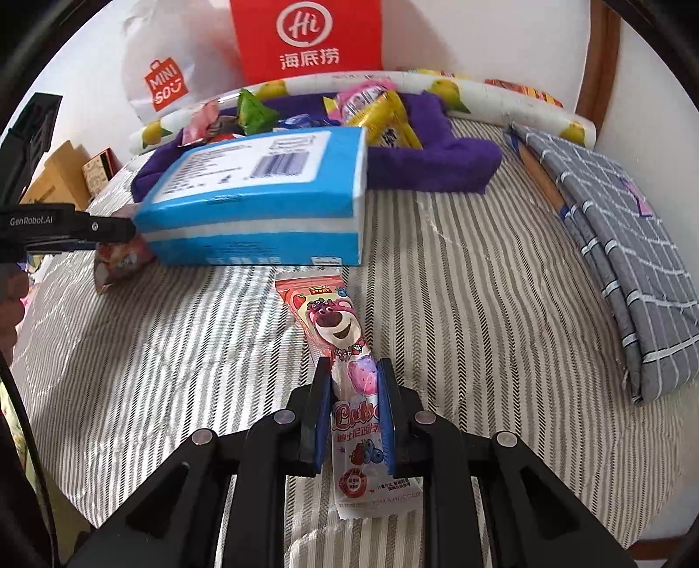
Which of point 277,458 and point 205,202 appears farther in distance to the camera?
point 205,202

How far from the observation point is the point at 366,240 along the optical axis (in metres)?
0.18

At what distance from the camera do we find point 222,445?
0.07 metres

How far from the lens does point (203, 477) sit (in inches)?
1.90

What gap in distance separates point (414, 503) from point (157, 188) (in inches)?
9.18

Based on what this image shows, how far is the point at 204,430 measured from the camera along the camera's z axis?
66 mm

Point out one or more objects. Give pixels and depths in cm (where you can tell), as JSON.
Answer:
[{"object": "striped bed", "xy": [459, 271], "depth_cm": 16.1}, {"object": "folded grey checked cloth", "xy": [621, 245]}, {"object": "long bear candy stick", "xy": [345, 350], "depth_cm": 11.2}]

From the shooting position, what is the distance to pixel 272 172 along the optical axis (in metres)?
0.13

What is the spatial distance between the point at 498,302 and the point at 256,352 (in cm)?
14.3

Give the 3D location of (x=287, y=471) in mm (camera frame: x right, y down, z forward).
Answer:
(-20, 51, 64)

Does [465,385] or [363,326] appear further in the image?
[363,326]

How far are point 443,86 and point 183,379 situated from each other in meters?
0.43

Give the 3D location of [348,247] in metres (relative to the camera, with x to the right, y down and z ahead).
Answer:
(-0.004, -0.027, 0.149)

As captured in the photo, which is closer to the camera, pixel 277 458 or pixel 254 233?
pixel 277 458

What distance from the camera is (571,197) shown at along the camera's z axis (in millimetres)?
170

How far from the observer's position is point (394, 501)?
0.08m

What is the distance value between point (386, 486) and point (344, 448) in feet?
0.08

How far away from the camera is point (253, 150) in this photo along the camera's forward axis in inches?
5.74
